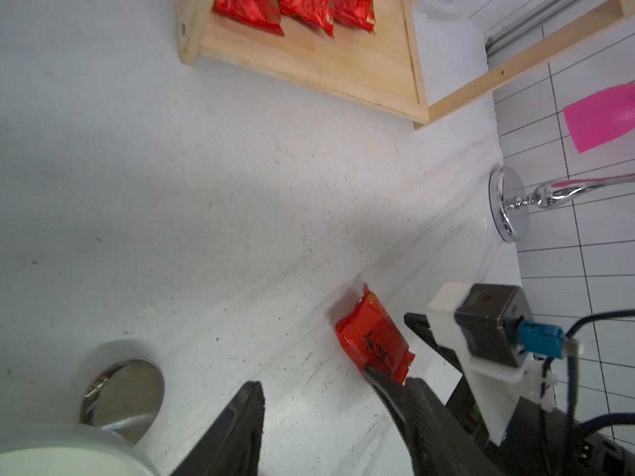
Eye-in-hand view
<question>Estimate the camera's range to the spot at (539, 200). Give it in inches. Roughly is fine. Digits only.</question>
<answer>20</answer>
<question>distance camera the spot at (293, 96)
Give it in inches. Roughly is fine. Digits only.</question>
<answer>10</answer>
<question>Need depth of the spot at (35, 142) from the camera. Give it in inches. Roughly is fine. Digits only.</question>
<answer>6</answer>
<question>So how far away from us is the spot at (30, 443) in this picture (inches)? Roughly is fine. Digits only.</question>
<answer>4</answer>
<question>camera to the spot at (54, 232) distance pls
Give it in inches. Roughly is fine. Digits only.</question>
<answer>6</answer>
